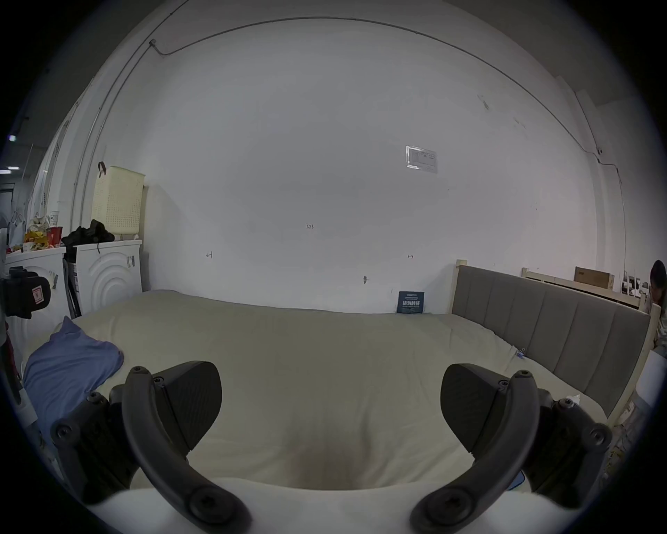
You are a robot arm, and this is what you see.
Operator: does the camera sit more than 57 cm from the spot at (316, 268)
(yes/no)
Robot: Yes
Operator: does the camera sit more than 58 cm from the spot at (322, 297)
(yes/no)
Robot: Yes
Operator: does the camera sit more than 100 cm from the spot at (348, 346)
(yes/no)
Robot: No
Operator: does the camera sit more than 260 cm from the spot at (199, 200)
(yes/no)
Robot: No
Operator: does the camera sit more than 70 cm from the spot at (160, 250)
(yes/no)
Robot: Yes
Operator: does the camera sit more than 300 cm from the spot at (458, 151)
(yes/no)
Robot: No
